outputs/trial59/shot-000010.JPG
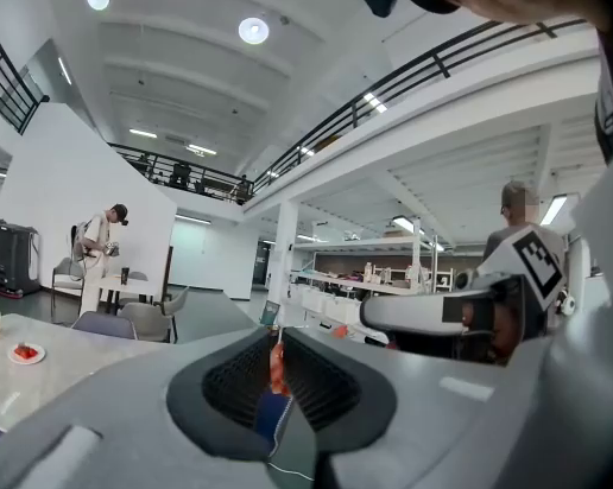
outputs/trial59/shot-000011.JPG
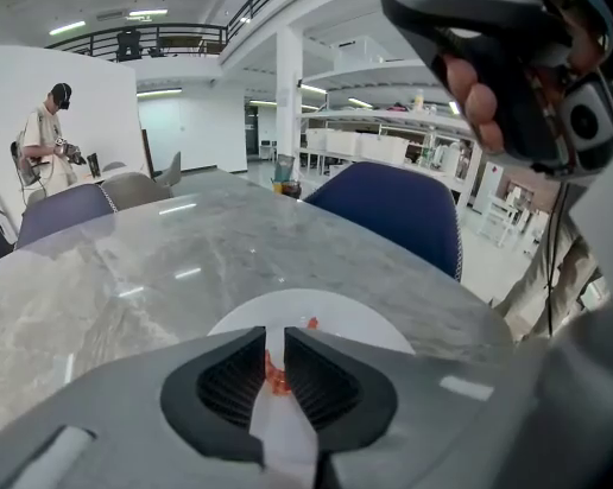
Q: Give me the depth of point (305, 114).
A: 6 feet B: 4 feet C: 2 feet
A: A
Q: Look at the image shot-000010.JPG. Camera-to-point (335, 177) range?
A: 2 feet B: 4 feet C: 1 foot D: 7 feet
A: D
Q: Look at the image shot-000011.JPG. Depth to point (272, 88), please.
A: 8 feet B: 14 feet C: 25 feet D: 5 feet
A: B
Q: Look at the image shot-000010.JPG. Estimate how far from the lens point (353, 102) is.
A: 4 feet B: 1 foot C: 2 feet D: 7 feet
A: D
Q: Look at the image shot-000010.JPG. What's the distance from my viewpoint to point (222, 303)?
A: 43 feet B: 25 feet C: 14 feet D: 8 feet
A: C
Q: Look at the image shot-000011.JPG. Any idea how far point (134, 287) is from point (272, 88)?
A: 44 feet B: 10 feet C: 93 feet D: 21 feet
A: D
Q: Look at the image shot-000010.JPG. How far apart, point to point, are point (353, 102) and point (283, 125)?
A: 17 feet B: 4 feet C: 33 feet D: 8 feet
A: D
